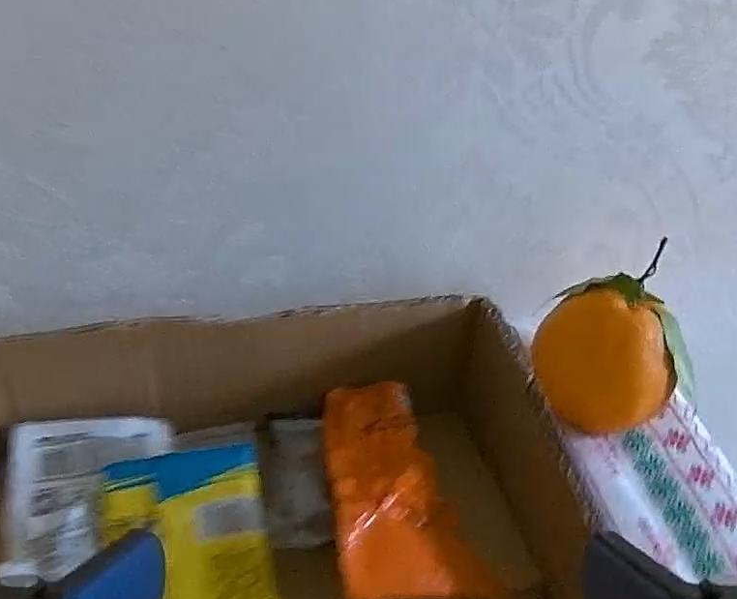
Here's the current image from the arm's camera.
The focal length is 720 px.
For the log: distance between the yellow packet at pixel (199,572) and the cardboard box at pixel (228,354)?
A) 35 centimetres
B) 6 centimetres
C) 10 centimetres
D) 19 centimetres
C

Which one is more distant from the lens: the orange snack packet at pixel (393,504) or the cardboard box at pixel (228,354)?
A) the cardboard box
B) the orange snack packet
A

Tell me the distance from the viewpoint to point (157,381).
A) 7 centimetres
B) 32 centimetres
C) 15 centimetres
B

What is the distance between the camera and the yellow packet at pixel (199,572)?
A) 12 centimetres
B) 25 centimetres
B

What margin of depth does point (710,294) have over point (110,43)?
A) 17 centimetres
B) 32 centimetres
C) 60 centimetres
A

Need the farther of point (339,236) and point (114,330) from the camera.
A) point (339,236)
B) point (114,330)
A

